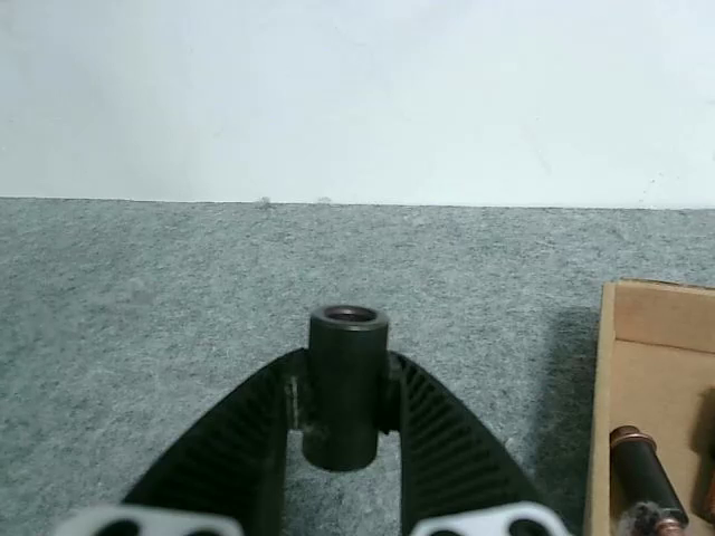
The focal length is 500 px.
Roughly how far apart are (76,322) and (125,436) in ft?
0.43

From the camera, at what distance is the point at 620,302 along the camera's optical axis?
27.4 cm

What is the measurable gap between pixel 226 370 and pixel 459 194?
253 mm

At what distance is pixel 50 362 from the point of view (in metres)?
0.33

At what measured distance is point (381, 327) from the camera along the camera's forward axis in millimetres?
122

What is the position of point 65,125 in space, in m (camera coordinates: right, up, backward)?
(-0.303, 0.142, -0.502)

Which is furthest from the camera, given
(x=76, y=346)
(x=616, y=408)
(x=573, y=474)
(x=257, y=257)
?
(x=257, y=257)

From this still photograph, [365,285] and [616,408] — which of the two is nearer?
[616,408]

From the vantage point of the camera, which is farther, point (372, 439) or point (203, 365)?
point (203, 365)

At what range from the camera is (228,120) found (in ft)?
1.50

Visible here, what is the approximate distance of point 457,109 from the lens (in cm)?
40.5

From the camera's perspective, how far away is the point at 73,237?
0.48 metres

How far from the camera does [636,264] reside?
0.35 m

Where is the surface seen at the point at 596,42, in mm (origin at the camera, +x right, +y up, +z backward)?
(159, 160, -358)

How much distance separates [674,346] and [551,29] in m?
0.23

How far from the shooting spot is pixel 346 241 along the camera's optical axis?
417 mm

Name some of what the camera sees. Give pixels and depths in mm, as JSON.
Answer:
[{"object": "black sleeve", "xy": [348, 386], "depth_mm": 120}, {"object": "white wall", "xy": [358, 89], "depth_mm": 415}]

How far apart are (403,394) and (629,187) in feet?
1.21
